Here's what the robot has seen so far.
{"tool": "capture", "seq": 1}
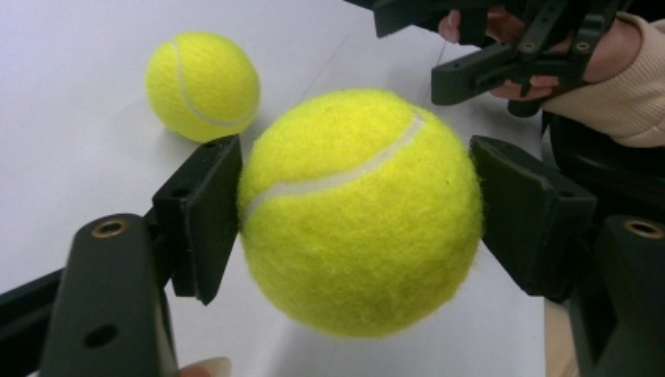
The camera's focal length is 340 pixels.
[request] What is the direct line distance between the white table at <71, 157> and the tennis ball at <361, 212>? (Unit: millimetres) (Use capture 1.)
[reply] about 214 mm
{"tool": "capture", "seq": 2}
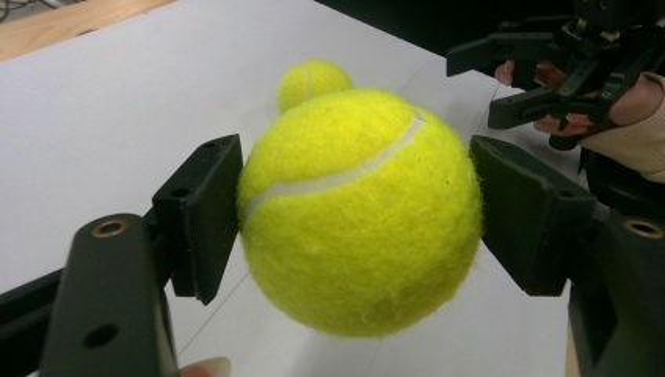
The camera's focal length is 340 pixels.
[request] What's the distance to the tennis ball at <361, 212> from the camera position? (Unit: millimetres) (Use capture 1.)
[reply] about 72 mm
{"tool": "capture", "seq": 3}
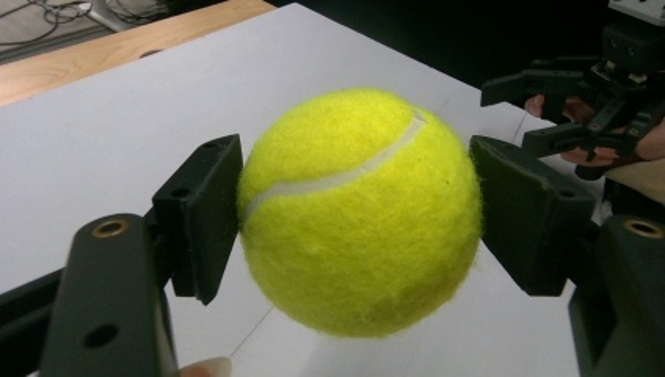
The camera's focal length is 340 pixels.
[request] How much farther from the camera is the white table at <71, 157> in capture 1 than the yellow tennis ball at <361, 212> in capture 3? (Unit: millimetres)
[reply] 133 mm
